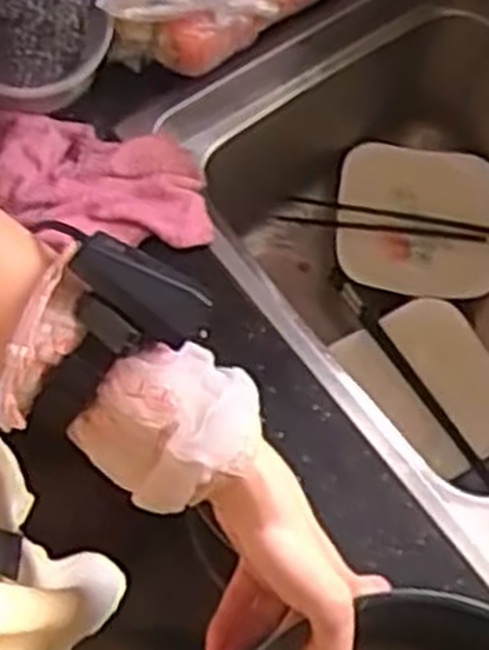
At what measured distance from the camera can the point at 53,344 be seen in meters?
0.505

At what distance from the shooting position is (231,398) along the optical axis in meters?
0.527

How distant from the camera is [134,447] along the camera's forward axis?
0.521 meters

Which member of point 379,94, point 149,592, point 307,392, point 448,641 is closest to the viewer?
point 448,641

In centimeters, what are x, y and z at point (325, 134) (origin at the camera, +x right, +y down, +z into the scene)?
(8.6, -20.3, 108.4)

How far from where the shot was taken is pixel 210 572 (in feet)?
4.221

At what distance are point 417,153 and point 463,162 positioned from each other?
0.163 ft

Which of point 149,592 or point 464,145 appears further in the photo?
point 149,592

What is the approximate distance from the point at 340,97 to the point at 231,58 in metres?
0.217

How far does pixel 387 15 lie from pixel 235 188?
22.9cm

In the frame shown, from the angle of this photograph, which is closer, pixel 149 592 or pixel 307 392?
pixel 307 392

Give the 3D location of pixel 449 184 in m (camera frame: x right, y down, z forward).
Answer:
(0.220, -0.152, 1.099)

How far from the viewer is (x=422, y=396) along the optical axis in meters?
1.001

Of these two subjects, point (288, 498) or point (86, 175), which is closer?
point (288, 498)

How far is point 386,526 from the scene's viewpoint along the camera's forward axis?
2.399 ft

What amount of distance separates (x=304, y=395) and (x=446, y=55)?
1.465 ft

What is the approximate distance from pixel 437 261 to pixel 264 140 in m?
0.219

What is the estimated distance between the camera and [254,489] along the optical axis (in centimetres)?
52.8

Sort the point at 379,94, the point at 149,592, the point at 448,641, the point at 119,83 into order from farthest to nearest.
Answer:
1. the point at 149,592
2. the point at 379,94
3. the point at 119,83
4. the point at 448,641

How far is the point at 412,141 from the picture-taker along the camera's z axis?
1115mm

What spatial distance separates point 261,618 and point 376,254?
545 millimetres

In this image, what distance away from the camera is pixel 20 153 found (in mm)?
814

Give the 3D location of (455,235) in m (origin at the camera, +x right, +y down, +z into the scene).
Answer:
(0.221, -0.094, 1.073)
